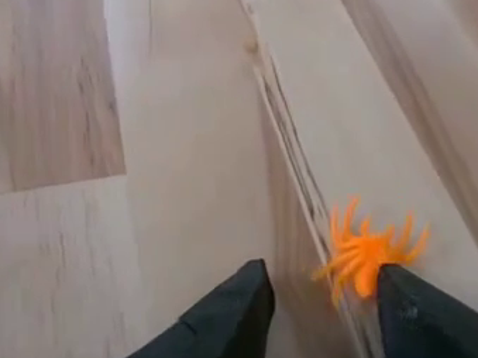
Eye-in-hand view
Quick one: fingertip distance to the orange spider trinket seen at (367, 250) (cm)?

1.7 cm.

